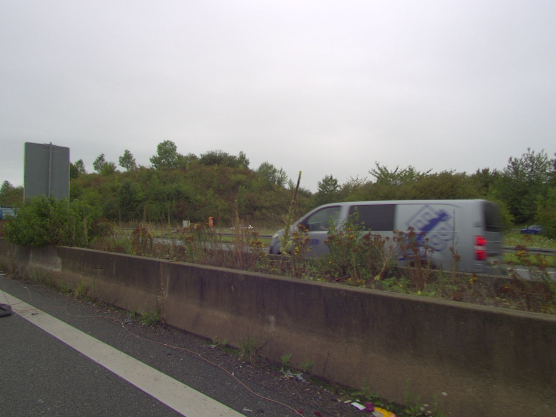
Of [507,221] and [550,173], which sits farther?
[550,173]

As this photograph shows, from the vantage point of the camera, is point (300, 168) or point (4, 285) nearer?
point (300, 168)

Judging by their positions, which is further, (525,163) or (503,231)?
(525,163)

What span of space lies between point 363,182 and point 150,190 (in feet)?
138

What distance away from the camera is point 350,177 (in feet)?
166

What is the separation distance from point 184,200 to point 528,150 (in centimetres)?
6016

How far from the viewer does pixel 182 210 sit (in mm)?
69784

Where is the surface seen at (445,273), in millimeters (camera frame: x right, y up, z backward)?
(2943, -1104, -6819)

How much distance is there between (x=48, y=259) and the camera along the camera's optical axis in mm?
8049

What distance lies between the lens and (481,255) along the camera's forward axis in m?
6.44

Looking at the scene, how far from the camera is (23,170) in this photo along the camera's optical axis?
1093cm

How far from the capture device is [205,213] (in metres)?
70.8

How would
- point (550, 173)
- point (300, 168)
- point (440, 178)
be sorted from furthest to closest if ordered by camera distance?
point (550, 173)
point (440, 178)
point (300, 168)

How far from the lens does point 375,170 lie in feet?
143

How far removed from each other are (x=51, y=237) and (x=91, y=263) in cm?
215

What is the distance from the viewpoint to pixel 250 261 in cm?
669

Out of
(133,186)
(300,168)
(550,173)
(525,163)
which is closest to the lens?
(300,168)

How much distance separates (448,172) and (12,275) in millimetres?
33244

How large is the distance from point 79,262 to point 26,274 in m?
2.62

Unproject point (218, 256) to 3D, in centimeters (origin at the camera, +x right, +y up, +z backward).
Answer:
(-106, -83, -675)

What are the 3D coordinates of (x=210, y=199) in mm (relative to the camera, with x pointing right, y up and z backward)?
(-13501, 1705, -75500)

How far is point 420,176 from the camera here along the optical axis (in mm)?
37878

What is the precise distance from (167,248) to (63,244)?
250 centimetres
